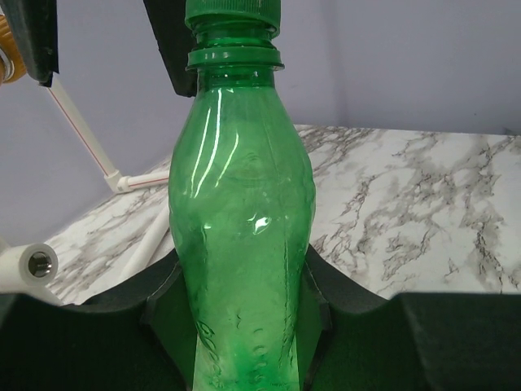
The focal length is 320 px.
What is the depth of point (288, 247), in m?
0.10
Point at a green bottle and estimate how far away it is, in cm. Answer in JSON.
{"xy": [241, 187], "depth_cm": 9.2}
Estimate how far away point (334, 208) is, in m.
0.46
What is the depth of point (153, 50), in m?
0.72
